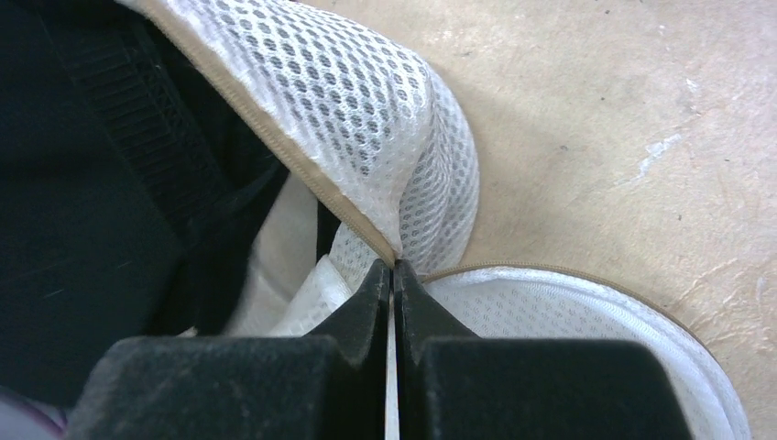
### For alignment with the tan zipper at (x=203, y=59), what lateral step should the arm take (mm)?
45 millimetres to the left or so.

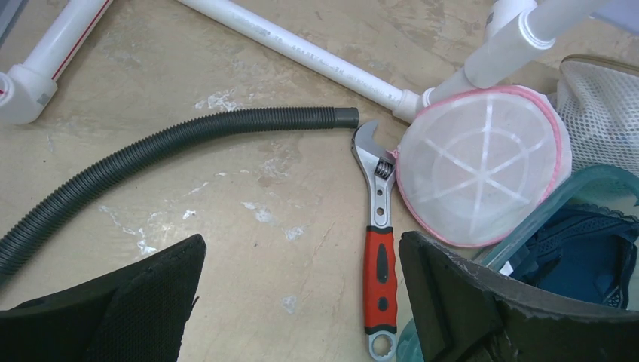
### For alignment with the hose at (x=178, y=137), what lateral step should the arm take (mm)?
129 millimetres to the left or so.

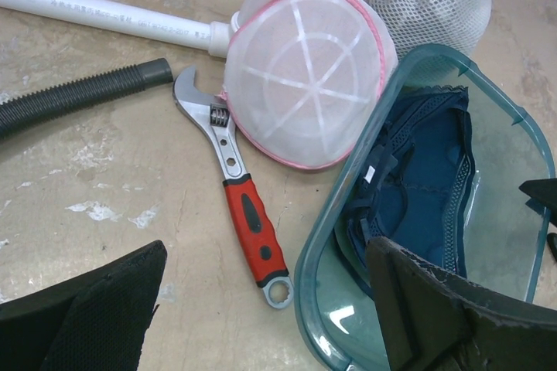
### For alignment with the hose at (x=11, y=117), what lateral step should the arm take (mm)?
206 millimetres to the left or so.

